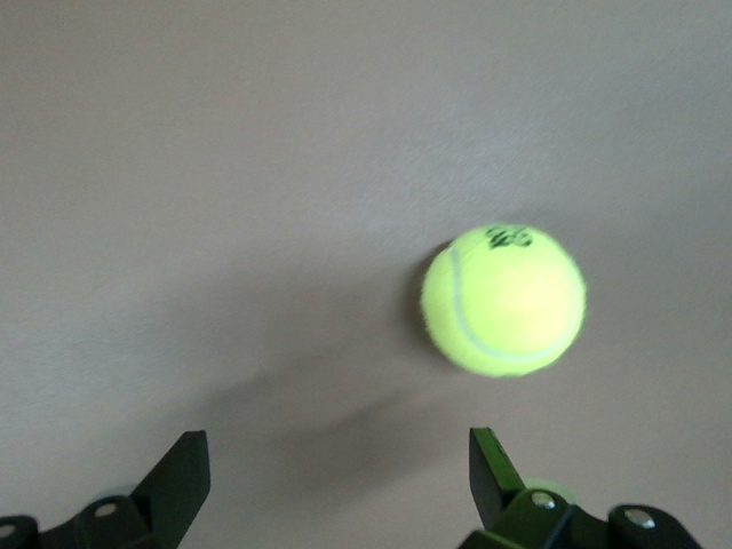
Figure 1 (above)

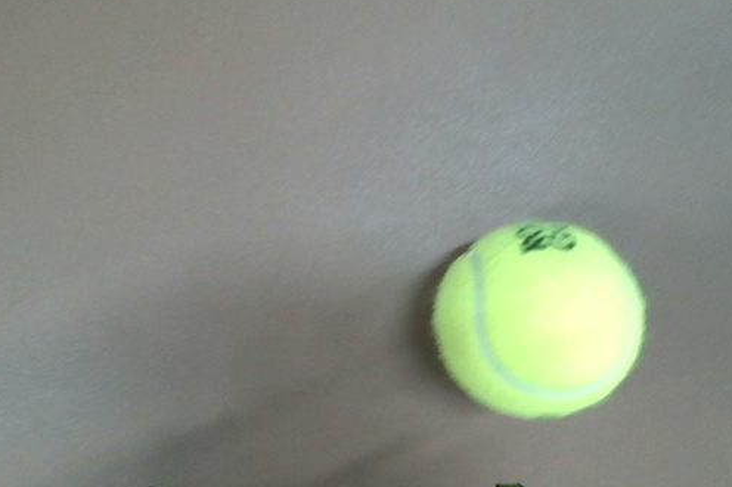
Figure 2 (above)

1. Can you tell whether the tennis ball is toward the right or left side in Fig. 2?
right
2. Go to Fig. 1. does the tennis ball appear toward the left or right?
right
